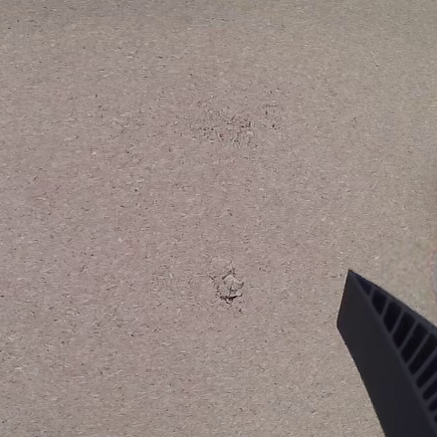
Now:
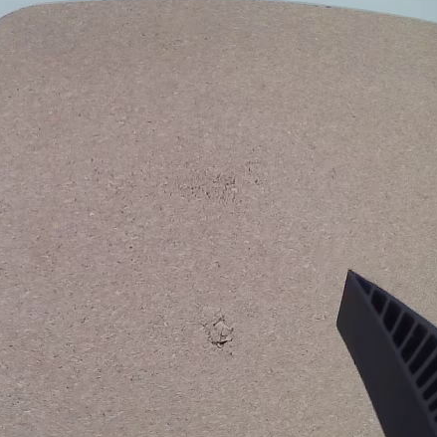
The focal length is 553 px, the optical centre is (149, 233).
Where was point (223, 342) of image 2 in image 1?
[232, 298]
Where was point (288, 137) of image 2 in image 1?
[307, 81]
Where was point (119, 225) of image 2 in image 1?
[124, 166]
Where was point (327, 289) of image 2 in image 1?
[344, 245]
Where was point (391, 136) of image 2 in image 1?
[414, 89]
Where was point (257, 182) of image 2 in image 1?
[274, 127]
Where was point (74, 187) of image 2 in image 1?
[76, 124]
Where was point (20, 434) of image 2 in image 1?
[10, 393]
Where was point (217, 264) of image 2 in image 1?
[229, 212]
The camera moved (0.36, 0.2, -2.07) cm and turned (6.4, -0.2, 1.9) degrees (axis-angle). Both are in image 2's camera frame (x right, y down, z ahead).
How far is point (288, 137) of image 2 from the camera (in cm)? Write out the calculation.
In image 1: (307, 81)
Lens distortion: too large to triangulate
Depth: about 27.8 cm
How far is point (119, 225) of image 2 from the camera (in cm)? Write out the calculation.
In image 1: (124, 166)
Lens distortion: small
Without the rotation = (124, 166) rotated by (-6.4, 0.2, -1.9) degrees = (125, 229)
Shift in x = 125 - 119 = 6 px, too small to triangulate
Depth: about 26.0 cm
